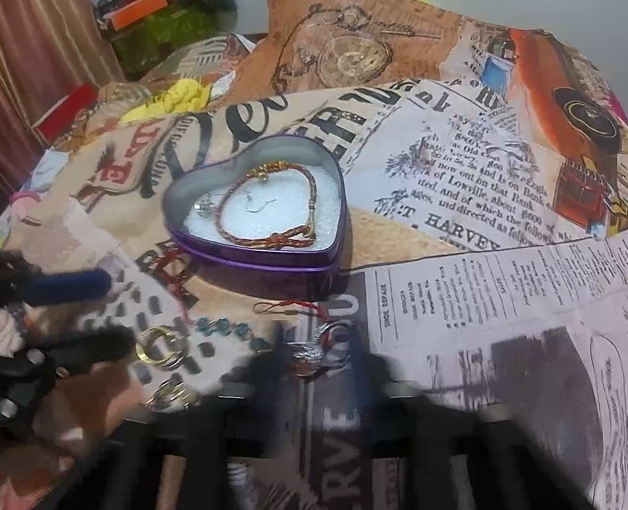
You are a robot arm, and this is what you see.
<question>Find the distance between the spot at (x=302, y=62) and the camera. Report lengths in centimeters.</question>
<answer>~45.1 cm</answer>
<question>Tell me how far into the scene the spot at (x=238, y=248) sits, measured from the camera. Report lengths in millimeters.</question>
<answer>~134 mm</answer>
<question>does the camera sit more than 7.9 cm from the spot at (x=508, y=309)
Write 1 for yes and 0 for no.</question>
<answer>1</answer>
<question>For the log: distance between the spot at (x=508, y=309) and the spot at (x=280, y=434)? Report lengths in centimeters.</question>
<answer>~12.4 cm</answer>
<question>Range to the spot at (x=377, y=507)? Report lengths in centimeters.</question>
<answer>~8.4 cm</answer>
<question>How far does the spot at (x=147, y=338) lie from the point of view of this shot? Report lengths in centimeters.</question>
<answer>~13.4 cm</answer>
